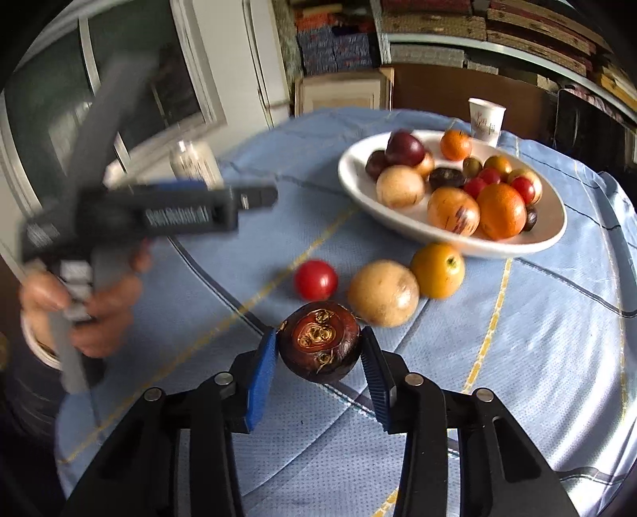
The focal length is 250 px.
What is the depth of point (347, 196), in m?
0.262
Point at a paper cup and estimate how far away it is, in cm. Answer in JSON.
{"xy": [486, 119], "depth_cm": 29.4}
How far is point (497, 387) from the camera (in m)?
0.108
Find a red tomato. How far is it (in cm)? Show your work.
Position in the image: (315, 279)
Edge pixels: (293, 280), (338, 280)
Size in pixels = 338 - 293 = 45 px
Actual size ~ 3.0 cm
Depth = focal length * actual size / size in pixels = 250 * 3.0 / 45 = 16.7 cm
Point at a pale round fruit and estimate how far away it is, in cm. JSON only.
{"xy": [383, 294], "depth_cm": 13.6}
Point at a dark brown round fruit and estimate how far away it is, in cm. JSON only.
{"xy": [319, 354], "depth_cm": 10.6}
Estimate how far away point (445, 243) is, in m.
0.145
